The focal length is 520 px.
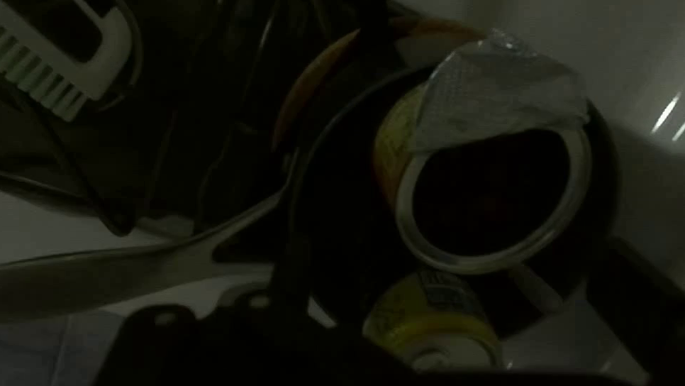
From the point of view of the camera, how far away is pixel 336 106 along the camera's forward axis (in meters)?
0.24

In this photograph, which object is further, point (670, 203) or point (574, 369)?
point (574, 369)

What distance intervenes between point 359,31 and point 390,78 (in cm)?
8.5

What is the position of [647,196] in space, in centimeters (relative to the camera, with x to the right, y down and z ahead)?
(25.4, 0.3, 42.9)

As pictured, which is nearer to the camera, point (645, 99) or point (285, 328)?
point (285, 328)

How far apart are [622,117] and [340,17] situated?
9.02 inches

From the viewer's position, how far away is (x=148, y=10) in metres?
0.34

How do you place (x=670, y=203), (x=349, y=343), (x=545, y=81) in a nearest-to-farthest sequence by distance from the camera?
(x=349, y=343)
(x=545, y=81)
(x=670, y=203)

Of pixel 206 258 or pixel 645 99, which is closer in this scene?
pixel 206 258

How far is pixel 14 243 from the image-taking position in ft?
1.26

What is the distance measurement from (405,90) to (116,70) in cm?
16.2

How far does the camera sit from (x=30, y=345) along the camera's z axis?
148.8 centimetres

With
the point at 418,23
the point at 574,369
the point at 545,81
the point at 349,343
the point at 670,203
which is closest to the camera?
the point at 349,343

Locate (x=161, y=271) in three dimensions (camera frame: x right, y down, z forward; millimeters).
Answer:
(-84, 36, 241)

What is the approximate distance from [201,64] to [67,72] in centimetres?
9.8

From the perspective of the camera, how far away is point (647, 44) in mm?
376

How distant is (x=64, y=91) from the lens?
283 mm

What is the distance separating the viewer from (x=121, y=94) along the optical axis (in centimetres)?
35.6

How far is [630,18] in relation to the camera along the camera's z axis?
0.37 m

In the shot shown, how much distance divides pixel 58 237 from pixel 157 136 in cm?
10.9

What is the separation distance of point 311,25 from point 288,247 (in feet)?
0.82

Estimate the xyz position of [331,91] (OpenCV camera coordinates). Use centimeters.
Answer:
(-0.6, -5.2, 26.6)

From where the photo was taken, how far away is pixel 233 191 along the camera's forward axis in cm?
38.9
